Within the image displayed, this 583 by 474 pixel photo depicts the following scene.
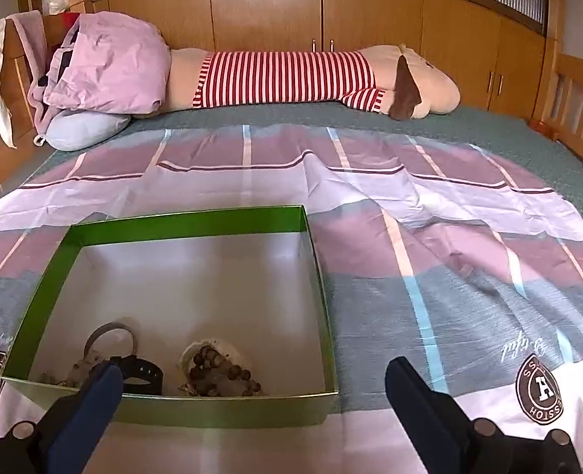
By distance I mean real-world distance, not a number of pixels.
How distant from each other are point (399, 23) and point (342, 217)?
38.86 inches

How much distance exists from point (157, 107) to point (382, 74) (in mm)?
633

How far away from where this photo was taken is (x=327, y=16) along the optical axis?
92.5 cm

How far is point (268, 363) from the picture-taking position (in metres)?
0.271

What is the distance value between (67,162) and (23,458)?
77.7 cm

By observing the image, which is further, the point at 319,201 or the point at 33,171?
the point at 33,171

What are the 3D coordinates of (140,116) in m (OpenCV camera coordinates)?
(-0.437, -0.372, 0.822)

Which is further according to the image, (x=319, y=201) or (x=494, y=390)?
(x=319, y=201)

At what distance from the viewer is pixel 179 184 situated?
1.694 feet

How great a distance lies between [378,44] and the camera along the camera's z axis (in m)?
0.988

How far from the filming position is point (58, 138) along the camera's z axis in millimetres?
649

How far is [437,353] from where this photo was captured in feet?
0.920

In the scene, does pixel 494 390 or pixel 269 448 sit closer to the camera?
pixel 269 448

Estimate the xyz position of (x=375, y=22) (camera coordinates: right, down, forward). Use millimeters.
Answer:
(324, -787, 936)

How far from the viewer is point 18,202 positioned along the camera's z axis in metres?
0.499

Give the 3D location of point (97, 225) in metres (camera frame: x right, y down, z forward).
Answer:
(-0.220, -0.018, 0.316)

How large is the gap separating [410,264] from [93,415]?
36.0 cm

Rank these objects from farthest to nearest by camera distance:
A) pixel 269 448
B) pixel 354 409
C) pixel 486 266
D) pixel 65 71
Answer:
pixel 65 71
pixel 486 266
pixel 354 409
pixel 269 448

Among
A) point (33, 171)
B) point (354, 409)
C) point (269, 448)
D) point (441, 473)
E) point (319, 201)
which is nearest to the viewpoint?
point (441, 473)

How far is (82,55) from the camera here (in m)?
0.576

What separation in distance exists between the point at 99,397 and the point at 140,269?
303 millimetres

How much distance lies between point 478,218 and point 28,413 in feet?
2.189

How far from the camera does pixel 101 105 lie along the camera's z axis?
619 millimetres
